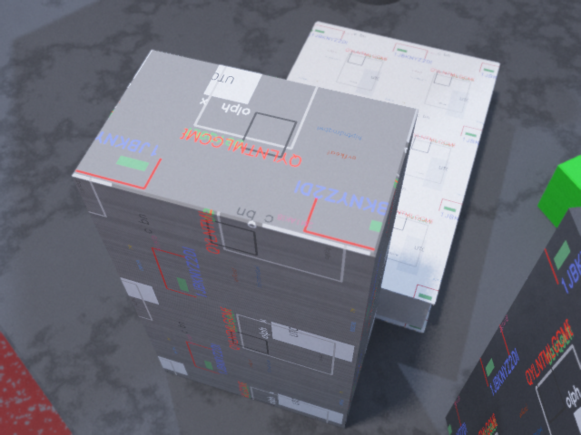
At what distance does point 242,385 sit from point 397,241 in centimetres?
10.8

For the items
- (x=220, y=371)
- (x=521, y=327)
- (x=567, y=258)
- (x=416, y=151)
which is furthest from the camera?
(x=416, y=151)

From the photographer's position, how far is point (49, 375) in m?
0.346

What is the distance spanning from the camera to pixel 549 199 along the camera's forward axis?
1.265ft

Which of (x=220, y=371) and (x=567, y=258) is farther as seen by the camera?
(x=220, y=371)

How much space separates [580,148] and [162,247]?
12.13 inches

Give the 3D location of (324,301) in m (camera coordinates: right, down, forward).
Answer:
(0.011, 0.028, 0.220)

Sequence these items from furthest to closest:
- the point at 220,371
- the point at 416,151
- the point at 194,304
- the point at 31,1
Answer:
the point at 31,1 > the point at 416,151 > the point at 220,371 > the point at 194,304

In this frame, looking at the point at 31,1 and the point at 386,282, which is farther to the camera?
the point at 31,1

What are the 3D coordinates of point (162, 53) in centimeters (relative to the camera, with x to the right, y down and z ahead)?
(-4.5, -5.8, 23.4)

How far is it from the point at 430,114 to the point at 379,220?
0.218 meters

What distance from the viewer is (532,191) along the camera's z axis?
1.332ft

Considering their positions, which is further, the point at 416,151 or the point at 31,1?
the point at 31,1

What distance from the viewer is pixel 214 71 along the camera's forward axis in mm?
229

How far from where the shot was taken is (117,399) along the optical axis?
0.338m

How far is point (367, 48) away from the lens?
427 mm

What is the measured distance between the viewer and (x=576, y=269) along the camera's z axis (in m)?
0.175

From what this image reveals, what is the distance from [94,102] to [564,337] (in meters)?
0.358

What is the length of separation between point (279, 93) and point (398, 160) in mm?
48

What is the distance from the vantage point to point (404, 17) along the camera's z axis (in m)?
0.497

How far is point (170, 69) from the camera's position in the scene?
0.230 m

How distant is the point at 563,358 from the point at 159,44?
15.00 inches

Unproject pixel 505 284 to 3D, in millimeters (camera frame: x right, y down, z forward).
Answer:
(120, 37, 371)
